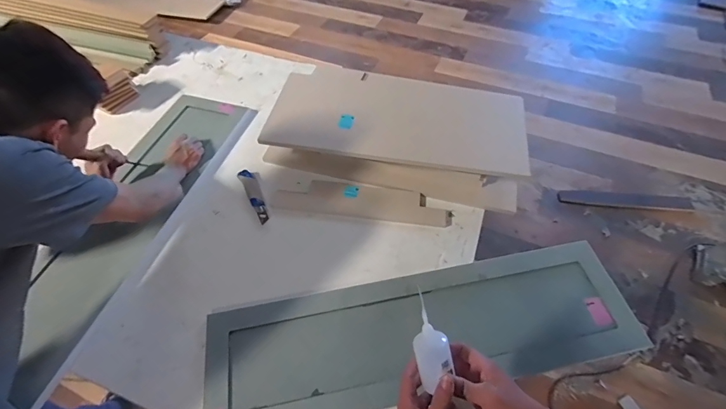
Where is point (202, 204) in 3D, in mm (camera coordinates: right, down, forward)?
(-466, -1, 1045)

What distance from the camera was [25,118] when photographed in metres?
0.60

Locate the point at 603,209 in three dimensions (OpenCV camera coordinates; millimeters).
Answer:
(1325, 30, 1988)

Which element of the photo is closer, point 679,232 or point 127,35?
point 127,35

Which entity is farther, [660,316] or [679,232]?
[679,232]

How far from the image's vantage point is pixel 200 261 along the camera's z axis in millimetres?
946

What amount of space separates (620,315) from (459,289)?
1.187 ft

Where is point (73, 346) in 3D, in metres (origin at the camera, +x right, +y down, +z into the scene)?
(-0.662, 0.324, 0.824)

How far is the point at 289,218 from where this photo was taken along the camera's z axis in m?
1.02

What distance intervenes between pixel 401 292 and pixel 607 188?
1.77 meters

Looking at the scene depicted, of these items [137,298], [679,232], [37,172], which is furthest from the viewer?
[679,232]

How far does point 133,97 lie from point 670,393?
236.9 centimetres

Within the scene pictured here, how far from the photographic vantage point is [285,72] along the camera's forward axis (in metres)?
1.41

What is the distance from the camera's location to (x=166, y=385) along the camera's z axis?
779 mm

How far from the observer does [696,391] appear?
142.7cm

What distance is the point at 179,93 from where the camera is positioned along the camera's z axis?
1338 mm

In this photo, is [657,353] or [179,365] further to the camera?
[657,353]

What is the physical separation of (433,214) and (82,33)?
1.48m

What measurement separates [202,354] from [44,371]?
0.33 metres

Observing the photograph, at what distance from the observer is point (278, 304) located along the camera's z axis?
0.85 m

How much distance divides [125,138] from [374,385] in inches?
43.92

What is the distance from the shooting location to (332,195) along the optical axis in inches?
41.49

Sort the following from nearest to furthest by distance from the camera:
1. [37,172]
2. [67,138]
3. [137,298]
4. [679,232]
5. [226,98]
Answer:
[37,172] → [67,138] → [137,298] → [226,98] → [679,232]
